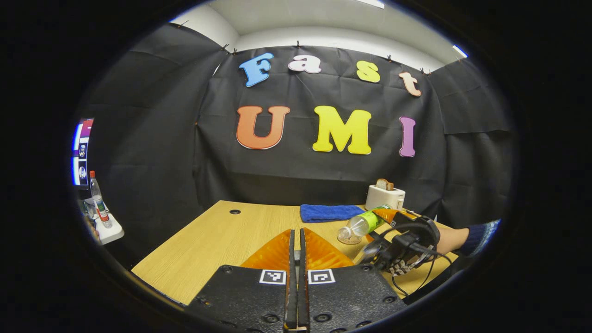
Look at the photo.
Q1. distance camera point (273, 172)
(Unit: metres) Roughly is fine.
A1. 0.77 m

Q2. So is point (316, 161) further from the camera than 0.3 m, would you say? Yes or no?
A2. Yes

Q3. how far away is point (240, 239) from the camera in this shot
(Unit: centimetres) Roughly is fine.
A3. 41 cm

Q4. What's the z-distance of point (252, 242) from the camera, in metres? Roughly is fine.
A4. 0.40 m

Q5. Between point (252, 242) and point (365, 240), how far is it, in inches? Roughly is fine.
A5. 15 in

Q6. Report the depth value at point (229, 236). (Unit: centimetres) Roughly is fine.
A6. 41 cm

